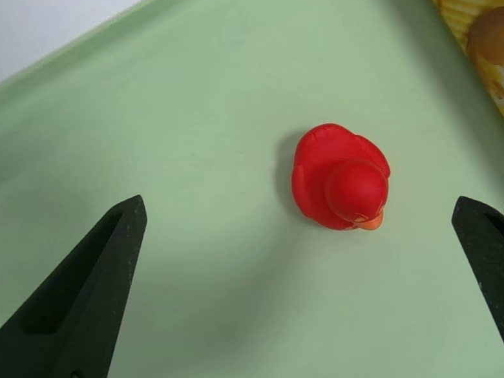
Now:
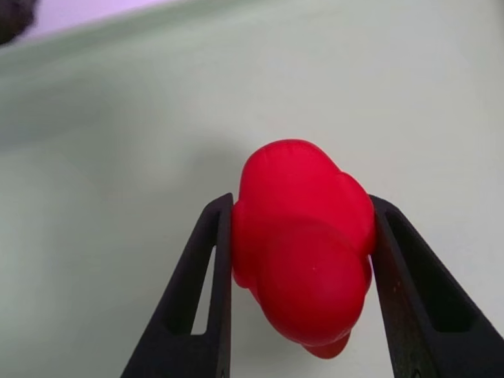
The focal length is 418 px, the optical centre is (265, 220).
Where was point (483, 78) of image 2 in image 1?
[359, 28]
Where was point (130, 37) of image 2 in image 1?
[62, 71]
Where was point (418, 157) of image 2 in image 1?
[324, 106]
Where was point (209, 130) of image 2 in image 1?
[150, 130]
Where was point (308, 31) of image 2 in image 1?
[209, 28]
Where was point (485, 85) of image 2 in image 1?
[362, 33]
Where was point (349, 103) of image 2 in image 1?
[257, 77]
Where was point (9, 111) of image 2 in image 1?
out of view
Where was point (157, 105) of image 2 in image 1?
[101, 121]
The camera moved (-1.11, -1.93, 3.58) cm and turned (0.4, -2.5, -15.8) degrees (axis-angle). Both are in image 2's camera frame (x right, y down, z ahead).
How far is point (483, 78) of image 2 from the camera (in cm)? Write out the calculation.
Match in image 1: (359, 28)
Lens distortion: small
With the camera's turn undone = (359, 28) rotated by (-0.4, 2.5, 15.8) degrees = (427, 65)
Shift in x = 427 − 483 = -56 px
Pixels from centre = 427 − 265 = 162 px
Depth = (focal length × move right − pixels from centre × move ahead) / shift = (418 × (-1.11) − 162 × 3.58) / (-56) = (-463.98 − 579.96) / (-56) = -1043.94 / (-56) = 18.6 cm
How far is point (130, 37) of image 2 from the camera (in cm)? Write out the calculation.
Match in image 1: (62, 71)
Lens distortion: small
With the camera's turn undone = (62, 71) rotated by (-0.4, 2.5, 15.8) degrees = (131, 31)
Shift in y = 31 − 37 = -6 px, too small to triangulate
Estimated depth ≈ 18.7 cm
